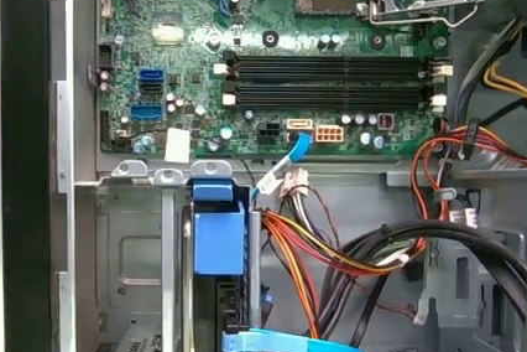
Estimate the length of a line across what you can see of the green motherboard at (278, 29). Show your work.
Real span ≈ 24.5 cm
Endpoints: (99, 29), (447, 29)
Span in pixels = 447 − 99 = 348 px
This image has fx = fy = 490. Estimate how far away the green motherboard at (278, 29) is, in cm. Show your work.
Depth = focal length × real span ÷ span in pixels = 490 × 24.5 ÷ 348 = 34.5 cm
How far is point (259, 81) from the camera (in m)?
0.344
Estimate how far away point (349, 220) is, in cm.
36.1
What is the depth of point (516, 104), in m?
0.352
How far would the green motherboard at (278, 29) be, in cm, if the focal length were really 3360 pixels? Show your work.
Depth = focal length × real span ÷ span in pixels = 3360 × 24.5 ÷ 348 = 236.6 cm
